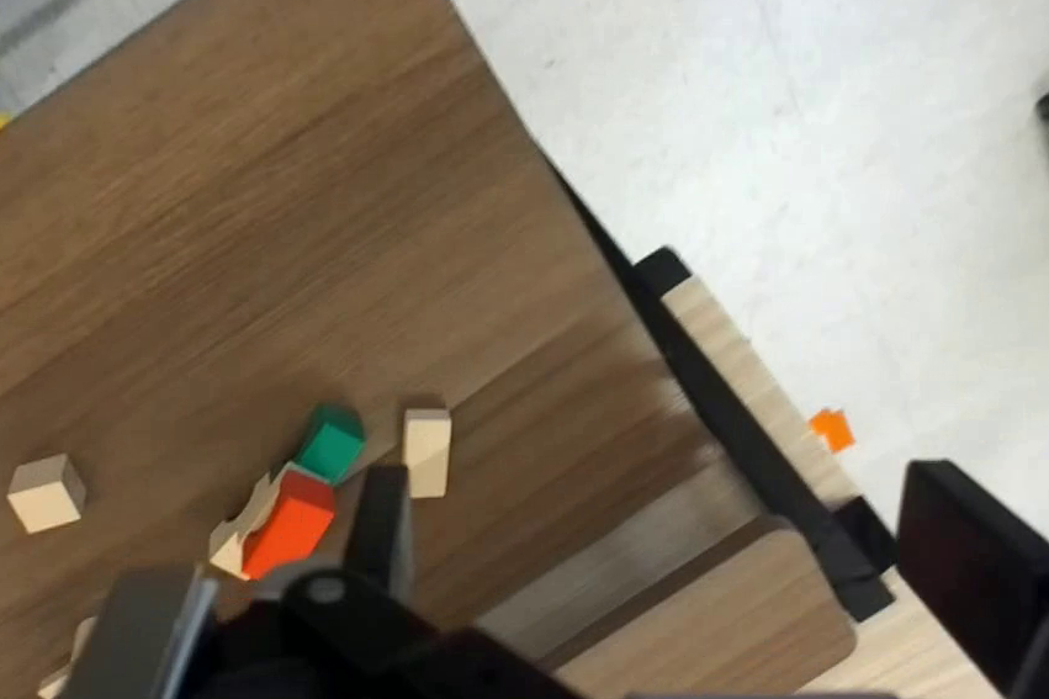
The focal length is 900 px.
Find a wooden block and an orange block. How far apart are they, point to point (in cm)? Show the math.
Wooden block: pixel (47, 491), depth: about 50.8 cm
Orange block: pixel (284, 543), depth: about 51.6 cm
Gap in the image plane: about 13.4 cm
Depth gap = 51.6 - 50.8 = 0.8 cm
Total distance = sqrt(gap in the image plane^2 + depth gap^2) = sqrt(13.4^2 + 0.8^2) = 13.4 cm
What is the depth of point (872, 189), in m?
1.621
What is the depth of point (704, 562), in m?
0.651
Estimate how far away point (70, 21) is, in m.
1.168
